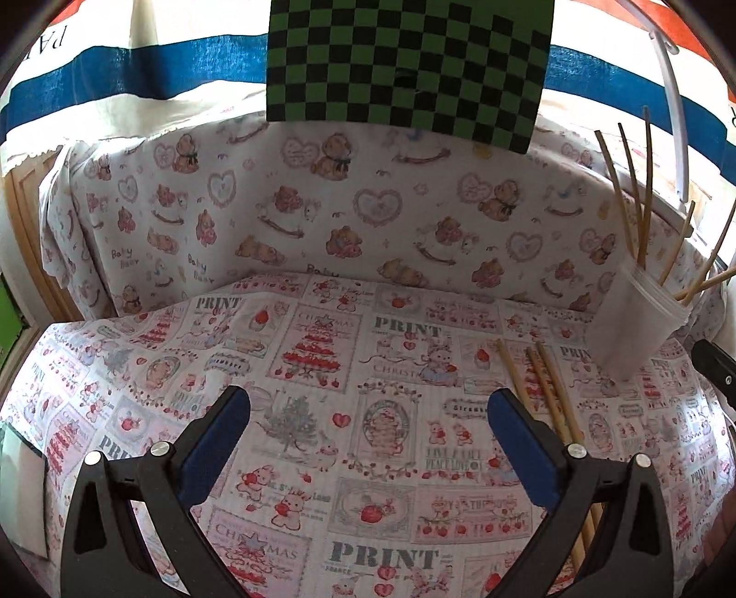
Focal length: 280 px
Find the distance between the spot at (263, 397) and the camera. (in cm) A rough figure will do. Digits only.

16

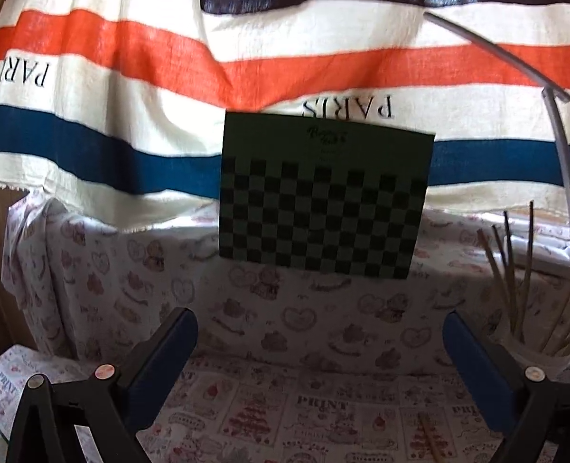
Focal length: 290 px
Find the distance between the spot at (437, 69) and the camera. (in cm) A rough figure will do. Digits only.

31

